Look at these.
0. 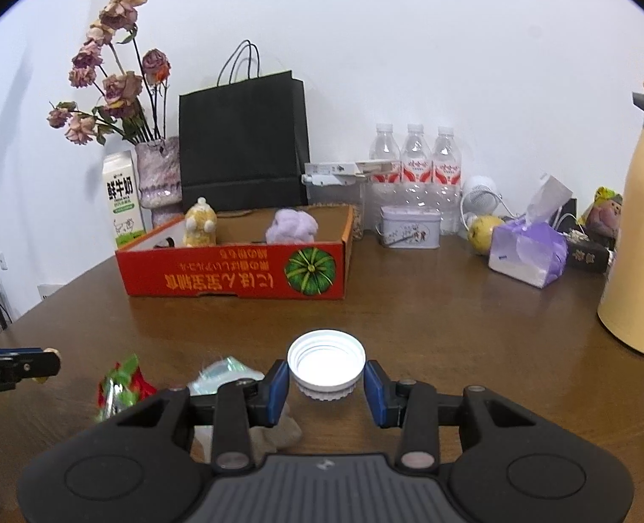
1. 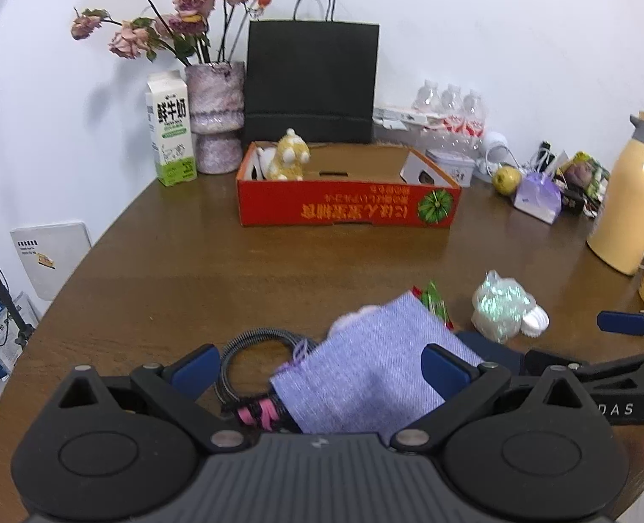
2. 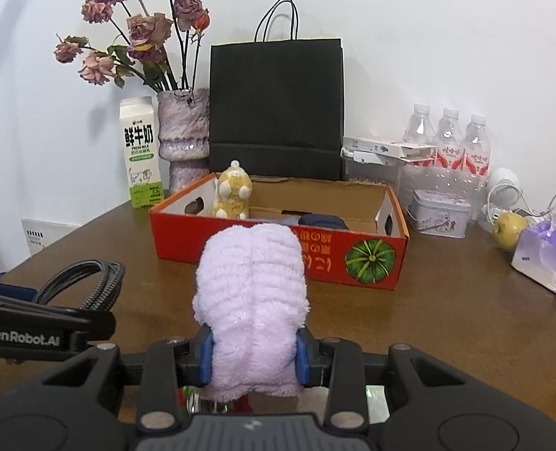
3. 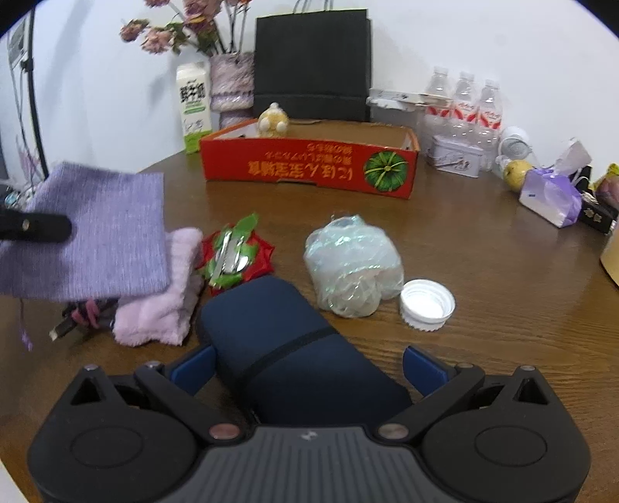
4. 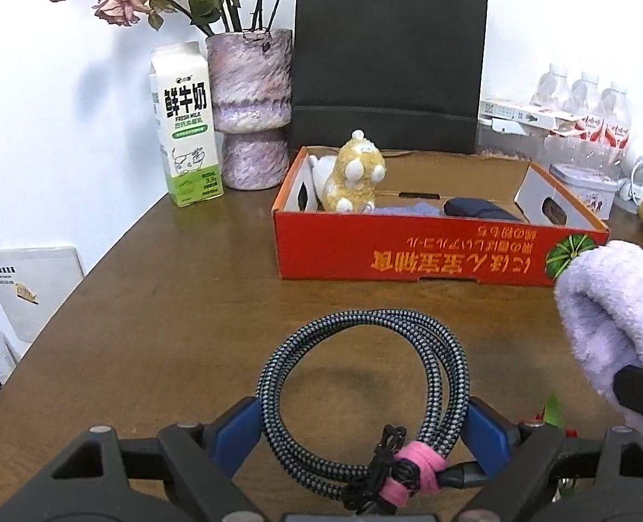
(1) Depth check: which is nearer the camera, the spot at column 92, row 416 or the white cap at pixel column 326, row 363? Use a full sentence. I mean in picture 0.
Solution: Comparing the spot at column 92, row 416 and the white cap at pixel column 326, row 363, the smaller distance from the camera belongs to the white cap at pixel column 326, row 363.
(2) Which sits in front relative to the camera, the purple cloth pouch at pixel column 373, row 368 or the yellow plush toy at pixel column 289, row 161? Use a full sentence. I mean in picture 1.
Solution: In the depth comparison of the purple cloth pouch at pixel column 373, row 368 and the yellow plush toy at pixel column 289, row 161, the closer one is the purple cloth pouch.
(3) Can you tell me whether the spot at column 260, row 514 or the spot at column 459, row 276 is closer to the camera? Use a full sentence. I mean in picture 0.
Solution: Between the spot at column 260, row 514 and the spot at column 459, row 276, the one closer to the camera is the spot at column 260, row 514.
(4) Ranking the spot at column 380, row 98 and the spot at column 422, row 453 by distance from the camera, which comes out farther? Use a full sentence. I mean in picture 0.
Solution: Checking the spot at column 380, row 98 against the spot at column 422, row 453, the farther from the camera turns out to be the spot at column 380, row 98.
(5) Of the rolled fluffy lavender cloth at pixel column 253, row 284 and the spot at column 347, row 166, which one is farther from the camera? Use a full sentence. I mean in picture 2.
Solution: Of the spot at column 347, row 166 and the rolled fluffy lavender cloth at pixel column 253, row 284, the camera is farther from the spot at column 347, row 166.
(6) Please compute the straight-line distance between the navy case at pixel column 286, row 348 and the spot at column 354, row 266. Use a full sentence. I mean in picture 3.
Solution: The distance from the navy case at pixel column 286, row 348 to the spot at column 354, row 266 is 6.5 centimeters.
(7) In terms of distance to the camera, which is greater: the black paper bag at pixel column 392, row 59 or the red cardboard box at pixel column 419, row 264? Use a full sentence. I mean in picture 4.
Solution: Out of the black paper bag at pixel column 392, row 59 and the red cardboard box at pixel column 419, row 264, the one further from the camera is the black paper bag.
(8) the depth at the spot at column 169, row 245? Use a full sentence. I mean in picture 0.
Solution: The distance from the camera to the spot at column 169, row 245 is 51.5 centimeters.
